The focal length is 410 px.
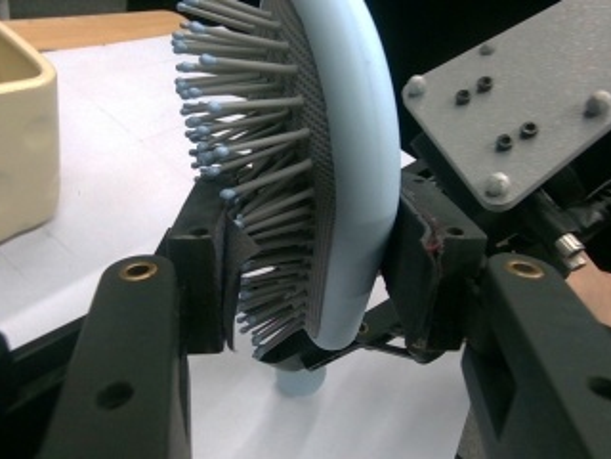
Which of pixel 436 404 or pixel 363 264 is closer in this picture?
pixel 363 264

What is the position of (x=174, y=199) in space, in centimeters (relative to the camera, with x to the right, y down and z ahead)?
(-10.6, -2.4, 33.0)

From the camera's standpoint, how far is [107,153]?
33.6 centimetres

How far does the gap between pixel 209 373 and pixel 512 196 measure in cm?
19.9

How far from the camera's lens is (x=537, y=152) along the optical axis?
0.357 feet

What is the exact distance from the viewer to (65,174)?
30.4cm

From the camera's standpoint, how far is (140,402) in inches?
1.89

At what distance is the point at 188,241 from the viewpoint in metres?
0.077

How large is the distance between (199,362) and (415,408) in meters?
0.150

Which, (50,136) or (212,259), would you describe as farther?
(50,136)

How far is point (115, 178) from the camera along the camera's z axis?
32.1cm

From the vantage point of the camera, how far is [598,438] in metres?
0.045

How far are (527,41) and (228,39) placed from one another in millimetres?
85

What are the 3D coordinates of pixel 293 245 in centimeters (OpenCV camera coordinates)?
(-0.3, 0.4, 10.5)

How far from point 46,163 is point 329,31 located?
0.213m

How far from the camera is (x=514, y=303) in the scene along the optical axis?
6.6cm
